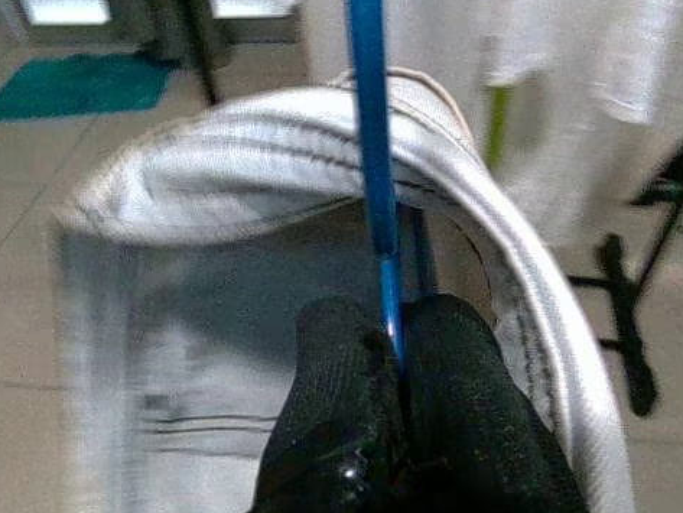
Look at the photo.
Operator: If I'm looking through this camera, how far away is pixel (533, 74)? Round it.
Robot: 0.61 m
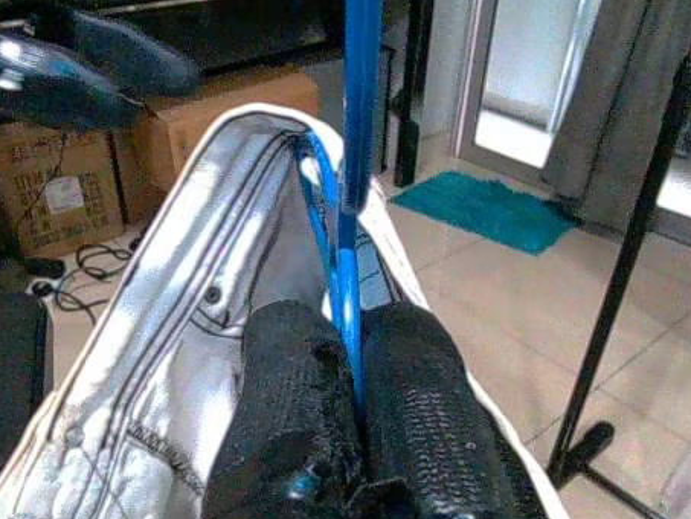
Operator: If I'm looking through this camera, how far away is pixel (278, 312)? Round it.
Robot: 0.08 m
